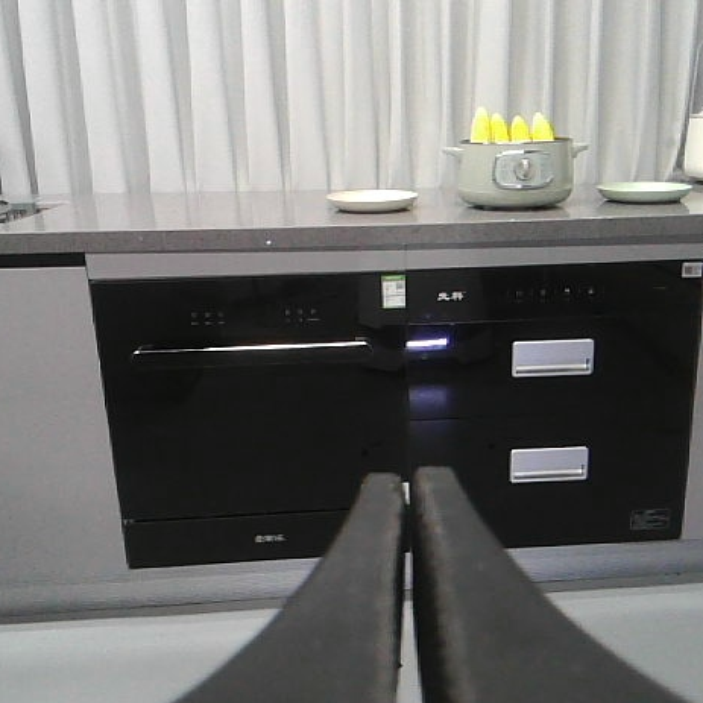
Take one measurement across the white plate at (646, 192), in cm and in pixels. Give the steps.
Physical size ≈ 17.3 cm
Endpoints: (600, 192), (688, 192)
Apparent size = 688 − 600 = 88 px
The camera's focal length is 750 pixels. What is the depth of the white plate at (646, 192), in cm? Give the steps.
Depth = focal length × physical size ÷ apparent size = 750 × 17.3 ÷ 88 = 147.4 cm
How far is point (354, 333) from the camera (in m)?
1.45
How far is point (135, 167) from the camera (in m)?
1.96
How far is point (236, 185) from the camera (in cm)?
200.3
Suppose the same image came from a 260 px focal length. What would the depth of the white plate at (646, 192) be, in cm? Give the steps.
Depth = focal length × physical size ÷ apparent size = 260 × 17.3 ÷ 88 = 51.1 cm
